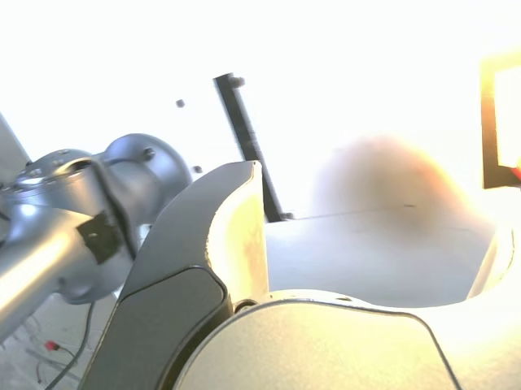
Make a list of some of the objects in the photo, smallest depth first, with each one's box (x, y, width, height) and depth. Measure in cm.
- black metal bar: [480, 53, 41, 135], 24.7 cm
- black metal bar: [214, 74, 68, 149], 28.9 cm

